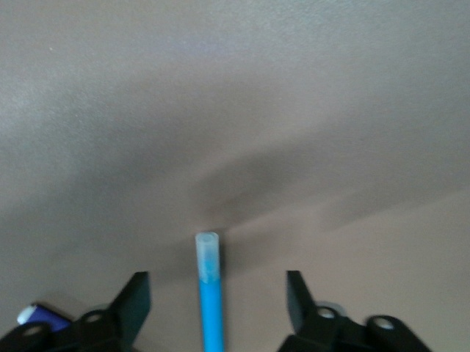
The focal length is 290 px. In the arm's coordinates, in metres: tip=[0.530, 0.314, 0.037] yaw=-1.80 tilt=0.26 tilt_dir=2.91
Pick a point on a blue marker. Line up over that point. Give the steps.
Blue marker: at (206, 240)
Where the gripper would land: (220, 241)
Gap right in the image ≈ -0.010 m
Gap up in the image ≈ 0.002 m
Image right, in the arm's axes = (cos(yaw), sin(yaw)) = (cos(-1.80), sin(-1.80)) = (-0.227, -0.974)
Image up, in the arm's axes = (-sin(yaw), cos(yaw)) = (0.974, -0.227)
Move = gap right · image right + gap up · image up = -0.010 · (-0.227, -0.974) + 0.002 · (0.974, -0.227) = (0.004, 0.009) m
Target = tip + move = (0.530, 0.314) + (0.004, 0.009) = (0.534, 0.323) m
Distance to move = √(0.004² + 0.009²) = 0.010 m
Already lined up (within 0.02 m)? 0.010 < 0.02, so yes
